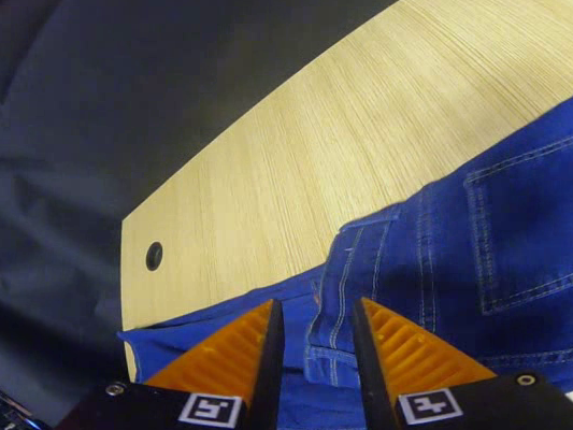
**Question:** the depth at the point at [432, 15]?
**Answer:** Around 33.0 centimeters.

**Question:** What's the length of the vector from the point at [362, 55] to the point at [347, 251]?
**Answer:** Around 28.5 centimeters.

**Question:** Work out how far the pale wood-grain tabletop at [474, 77] is from the camera's viewpoint.
**Answer:** Around 27.7 centimeters.

**Question:** Tell me by how much the point at [159, 166] is farther from the camera than the point at [362, 55].
**Answer:** Around 17.0 centimeters.

**Question:** So how far away from us is the point at [347, 251] in this picture?
**Answer:** Around 30.1 centimeters.

